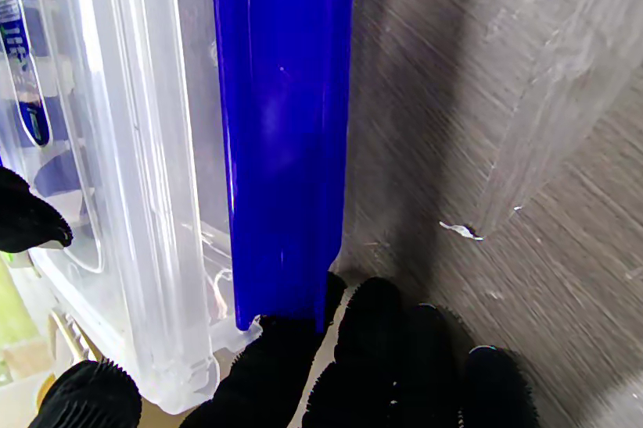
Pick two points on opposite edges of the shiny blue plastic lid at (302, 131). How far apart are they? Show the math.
Real size ≈ 2.8 cm
Edges: (224, 131), (346, 131)
Size in the image = 346 − 224 = 122 px
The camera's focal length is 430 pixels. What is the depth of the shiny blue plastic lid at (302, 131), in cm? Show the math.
Depth = focal length × real size / size in the image = 430 × 2.8 / 122 = 9.9 cm
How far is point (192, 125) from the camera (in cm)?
10.2
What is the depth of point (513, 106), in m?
0.098
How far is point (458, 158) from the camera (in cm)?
11.1
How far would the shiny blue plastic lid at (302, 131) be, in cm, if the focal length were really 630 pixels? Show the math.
Depth = focal length × real size / size in the image = 630 × 2.8 / 122 = 14.5 cm
